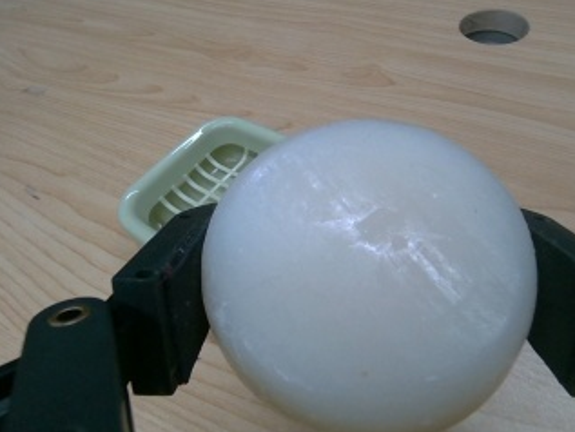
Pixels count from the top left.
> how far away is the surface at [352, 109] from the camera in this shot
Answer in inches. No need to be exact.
10 in
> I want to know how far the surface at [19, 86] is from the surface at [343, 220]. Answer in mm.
389 mm
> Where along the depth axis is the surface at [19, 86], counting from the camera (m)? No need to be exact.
0.36 m
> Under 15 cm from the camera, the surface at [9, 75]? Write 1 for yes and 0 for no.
0
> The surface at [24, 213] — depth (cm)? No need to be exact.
26 cm
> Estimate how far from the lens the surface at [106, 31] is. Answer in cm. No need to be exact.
39 cm
